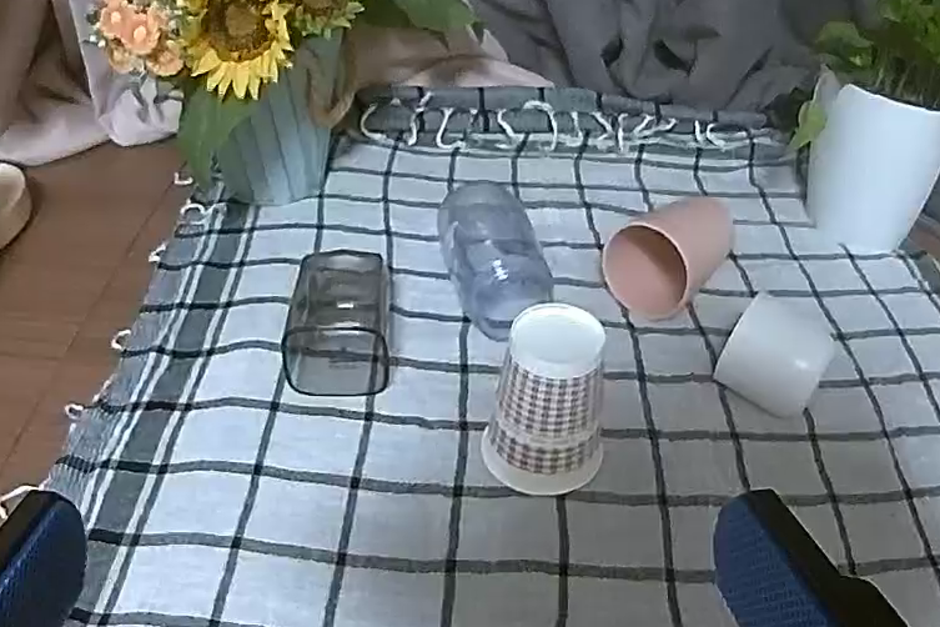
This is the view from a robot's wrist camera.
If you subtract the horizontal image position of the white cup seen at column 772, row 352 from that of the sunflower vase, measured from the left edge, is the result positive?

No

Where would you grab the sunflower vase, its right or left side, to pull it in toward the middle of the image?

Right

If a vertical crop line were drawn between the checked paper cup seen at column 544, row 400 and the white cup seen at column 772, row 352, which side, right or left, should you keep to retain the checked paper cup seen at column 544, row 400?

Left

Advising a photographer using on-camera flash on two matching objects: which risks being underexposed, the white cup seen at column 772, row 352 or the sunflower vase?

The sunflower vase

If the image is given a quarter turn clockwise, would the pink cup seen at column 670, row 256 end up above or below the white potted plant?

Above

